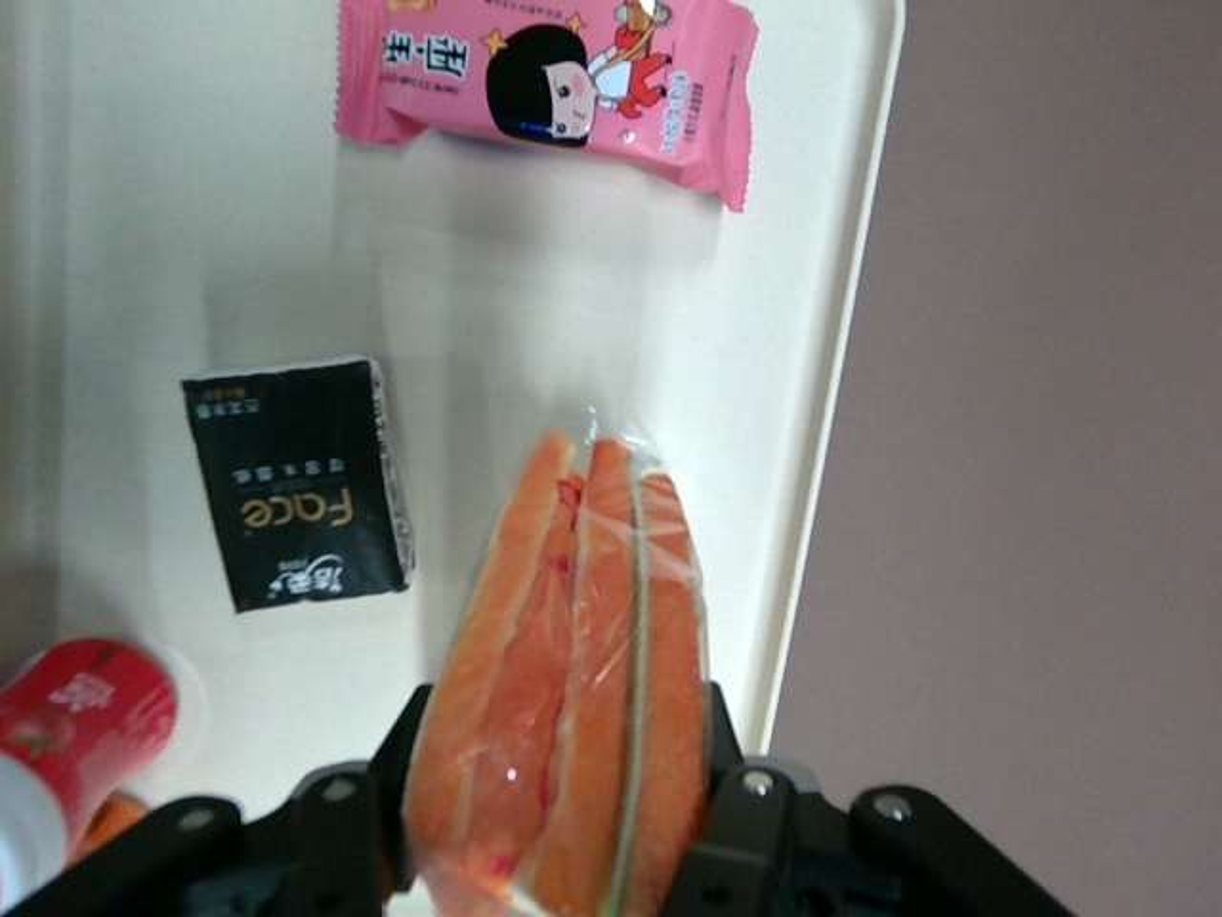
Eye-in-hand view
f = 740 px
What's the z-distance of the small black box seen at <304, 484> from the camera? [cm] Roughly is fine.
Somewhere near 22 centimetres.
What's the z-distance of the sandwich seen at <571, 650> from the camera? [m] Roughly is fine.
About 0.13 metres from the camera.
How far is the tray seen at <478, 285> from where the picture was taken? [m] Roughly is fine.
Somewhere near 0.24 metres.
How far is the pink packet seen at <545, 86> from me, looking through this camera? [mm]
I'd estimate 198 millimetres.
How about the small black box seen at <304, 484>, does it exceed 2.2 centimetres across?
yes
